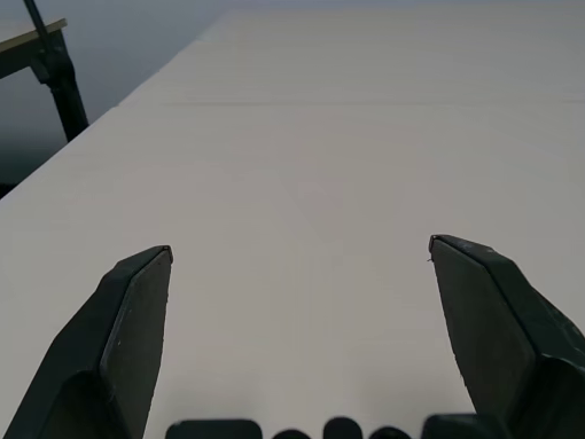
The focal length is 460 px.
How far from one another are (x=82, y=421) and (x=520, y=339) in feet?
0.255

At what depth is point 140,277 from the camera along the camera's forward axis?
0.325ft

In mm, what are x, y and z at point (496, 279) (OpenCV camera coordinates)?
(42, 12, 94)

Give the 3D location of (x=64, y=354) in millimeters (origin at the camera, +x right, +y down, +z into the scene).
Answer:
(-40, 24, 76)

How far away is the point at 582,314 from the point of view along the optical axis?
21.1cm

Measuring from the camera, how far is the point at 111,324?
83mm

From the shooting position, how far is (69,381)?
0.233ft

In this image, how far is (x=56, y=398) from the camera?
6.8cm

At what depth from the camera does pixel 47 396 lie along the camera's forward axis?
0.068 meters

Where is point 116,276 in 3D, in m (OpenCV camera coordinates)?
(-0.039, 0.013, 0.097)

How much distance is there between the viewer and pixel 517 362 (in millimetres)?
81

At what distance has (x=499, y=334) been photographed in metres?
0.089

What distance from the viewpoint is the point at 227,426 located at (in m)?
0.065

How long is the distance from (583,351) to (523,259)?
0.187 m
